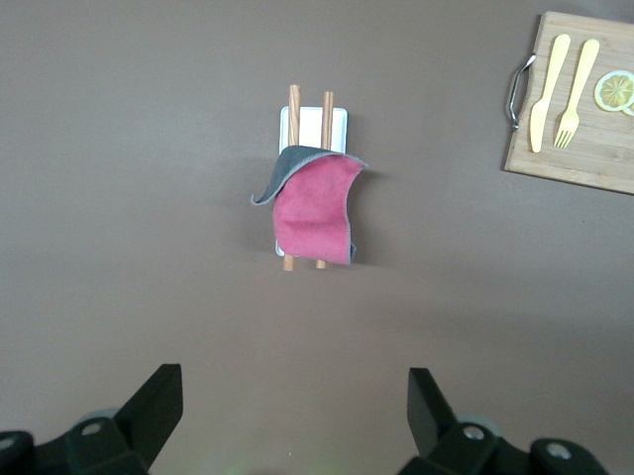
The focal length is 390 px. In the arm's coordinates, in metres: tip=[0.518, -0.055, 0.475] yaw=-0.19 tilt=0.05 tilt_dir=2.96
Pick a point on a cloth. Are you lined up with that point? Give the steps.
Cloth: pixel (311, 180)
Spot straight below the gripper: (329, 253)
Offset right in the image ≈ -0.019 m
Offset up in the image ≈ 0.113 m
Image right, in the arm's axes = (cos(yaw), sin(yaw)) = (cos(-0.19), sin(-0.19)) = (0.982, -0.189)
Image up, in the arm's axes = (-sin(yaw), cos(yaw)) = (0.189, 0.982)
Move = offset right × image right + offset up × image up = -0.019 × (0.982, -0.189) + 0.113 × (0.189, 0.982) = (0.003, 0.115) m
New position = tip + move = (0.518, -0.055) + (0.003, 0.115) = (0.521, 0.060) m
Length of the move = √(0.003² + 0.115²) = 0.115 m
Lined up (within 0.02 m)? 0.115 ≥ 0.02, so no
